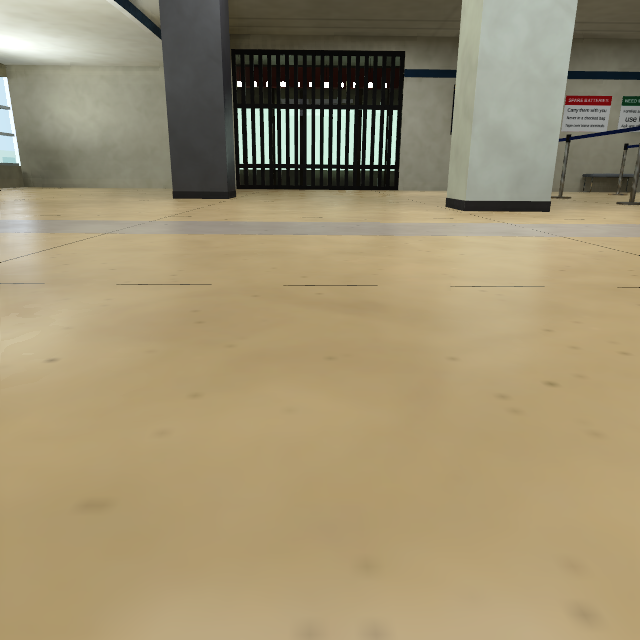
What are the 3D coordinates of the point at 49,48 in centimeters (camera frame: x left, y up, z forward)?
(539.6, 541.6, 975.6)

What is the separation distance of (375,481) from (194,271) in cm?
126.1

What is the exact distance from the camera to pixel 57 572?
1.289 ft

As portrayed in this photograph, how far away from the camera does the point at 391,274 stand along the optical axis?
1.611m

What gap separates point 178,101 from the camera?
21.132 ft

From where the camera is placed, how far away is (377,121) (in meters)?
14.058

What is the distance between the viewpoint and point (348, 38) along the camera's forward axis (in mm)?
11160

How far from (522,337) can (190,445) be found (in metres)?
0.701

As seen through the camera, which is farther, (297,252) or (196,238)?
(196,238)

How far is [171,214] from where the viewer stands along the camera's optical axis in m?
4.018

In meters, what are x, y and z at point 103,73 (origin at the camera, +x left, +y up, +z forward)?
(5.008, 5.702, 11.313)

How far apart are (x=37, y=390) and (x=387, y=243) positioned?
186.5cm

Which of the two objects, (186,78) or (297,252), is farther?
(186,78)

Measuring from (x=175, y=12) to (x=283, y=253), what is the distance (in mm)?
5714

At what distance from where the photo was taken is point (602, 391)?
0.737m

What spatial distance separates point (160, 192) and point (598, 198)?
25.307 ft

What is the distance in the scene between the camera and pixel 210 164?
666.7 centimetres

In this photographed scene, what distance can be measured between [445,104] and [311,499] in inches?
497.45

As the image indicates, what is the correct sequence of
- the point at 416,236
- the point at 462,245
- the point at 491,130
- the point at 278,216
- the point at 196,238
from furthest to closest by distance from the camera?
1. the point at 491,130
2. the point at 278,216
3. the point at 416,236
4. the point at 196,238
5. the point at 462,245

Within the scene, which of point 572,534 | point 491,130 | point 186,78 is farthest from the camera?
point 186,78

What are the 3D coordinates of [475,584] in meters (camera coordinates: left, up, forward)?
(-0.122, -0.208, 0.385)

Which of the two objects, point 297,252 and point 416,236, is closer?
point 297,252

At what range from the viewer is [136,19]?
7354 millimetres
